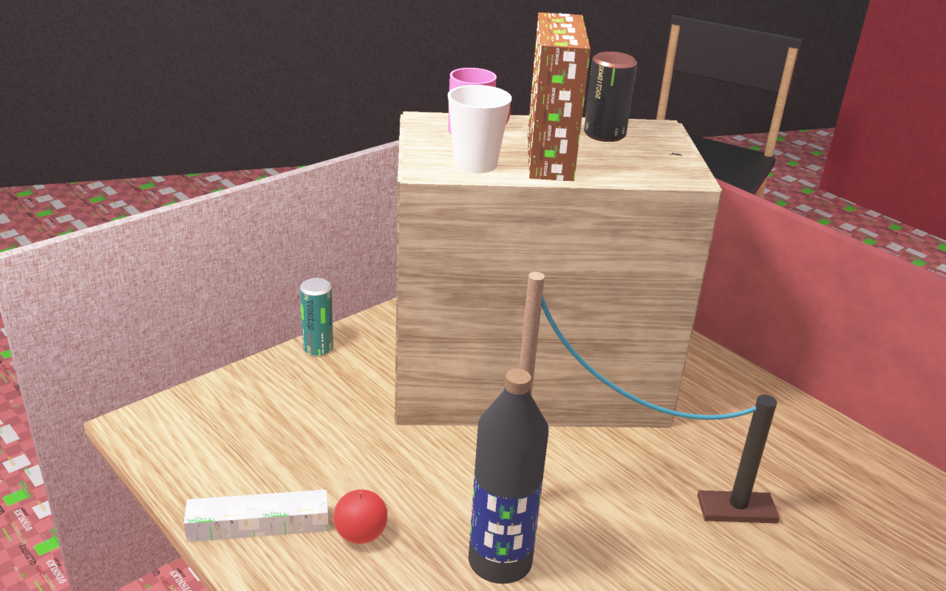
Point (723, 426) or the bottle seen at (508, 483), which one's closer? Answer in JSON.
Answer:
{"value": "bottle seen at (508, 483)"}
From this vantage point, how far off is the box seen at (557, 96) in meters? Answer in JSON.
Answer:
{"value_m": 1.27}
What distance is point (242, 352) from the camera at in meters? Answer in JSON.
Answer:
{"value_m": 2.03}
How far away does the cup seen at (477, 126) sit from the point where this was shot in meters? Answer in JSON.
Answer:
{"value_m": 1.29}
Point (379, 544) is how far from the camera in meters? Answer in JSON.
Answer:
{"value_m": 1.31}
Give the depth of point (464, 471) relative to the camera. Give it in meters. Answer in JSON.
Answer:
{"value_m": 1.44}
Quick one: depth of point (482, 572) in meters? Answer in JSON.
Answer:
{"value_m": 1.27}
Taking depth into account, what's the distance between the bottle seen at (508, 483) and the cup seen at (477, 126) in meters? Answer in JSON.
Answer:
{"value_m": 0.48}
